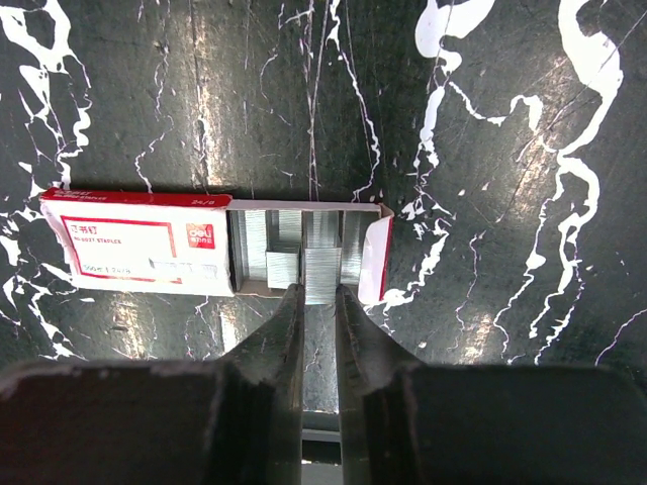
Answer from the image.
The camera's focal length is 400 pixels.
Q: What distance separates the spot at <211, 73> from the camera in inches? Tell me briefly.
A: Somewhere near 4.9 inches.
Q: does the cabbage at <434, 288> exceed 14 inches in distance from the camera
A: I don't see a cabbage.
